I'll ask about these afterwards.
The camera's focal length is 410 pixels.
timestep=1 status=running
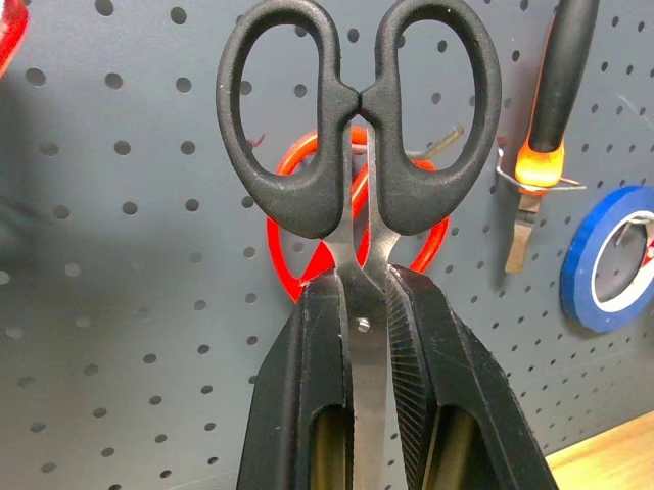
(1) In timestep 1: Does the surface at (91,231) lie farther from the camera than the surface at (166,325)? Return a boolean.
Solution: false
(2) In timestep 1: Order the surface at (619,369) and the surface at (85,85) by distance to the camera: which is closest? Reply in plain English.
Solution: The surface at (85,85) is closer to the camera.
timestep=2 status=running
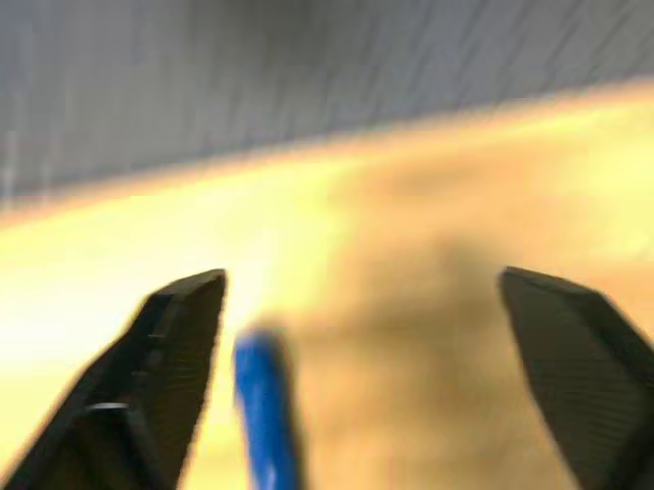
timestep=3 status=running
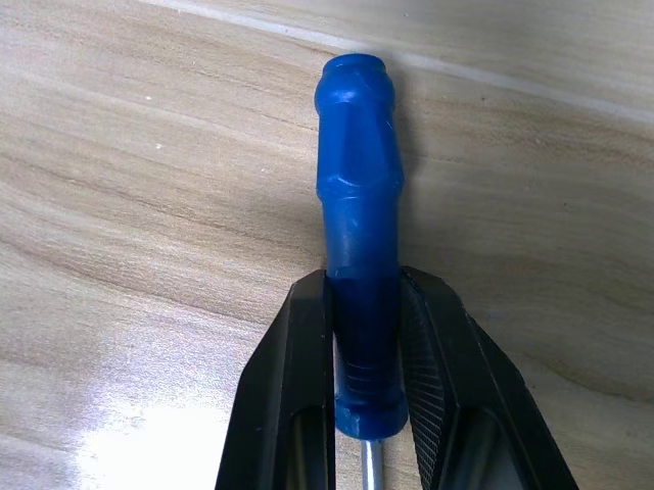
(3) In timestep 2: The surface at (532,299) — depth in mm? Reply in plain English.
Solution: About 87 mm from the camera.
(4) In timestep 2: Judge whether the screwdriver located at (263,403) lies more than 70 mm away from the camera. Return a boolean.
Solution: true
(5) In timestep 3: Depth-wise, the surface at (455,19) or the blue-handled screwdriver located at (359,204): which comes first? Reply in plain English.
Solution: Going with the blue-handled screwdriver located at (359,204).
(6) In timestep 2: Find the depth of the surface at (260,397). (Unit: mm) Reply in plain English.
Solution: The camera is 163 mm from the surface at (260,397).
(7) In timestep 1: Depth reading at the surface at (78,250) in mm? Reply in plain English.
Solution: 171 mm from the camera.
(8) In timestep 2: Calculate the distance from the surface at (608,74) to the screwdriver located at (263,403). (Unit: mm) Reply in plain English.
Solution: That's roughly 263 mm.
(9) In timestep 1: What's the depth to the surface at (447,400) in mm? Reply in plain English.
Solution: The depth is 60 mm.
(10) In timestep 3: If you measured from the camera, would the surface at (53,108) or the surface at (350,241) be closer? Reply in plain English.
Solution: The surface at (350,241) is closest.
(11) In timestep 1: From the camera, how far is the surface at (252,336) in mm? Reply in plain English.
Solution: 216 mm, roughly.
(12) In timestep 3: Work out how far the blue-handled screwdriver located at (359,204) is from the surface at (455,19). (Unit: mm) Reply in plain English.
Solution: approx 66 mm
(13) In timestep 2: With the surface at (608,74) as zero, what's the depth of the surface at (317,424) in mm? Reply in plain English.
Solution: Something like -68 mm.
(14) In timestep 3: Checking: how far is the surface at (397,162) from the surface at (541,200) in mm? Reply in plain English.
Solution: Somewhere around 47 mm.
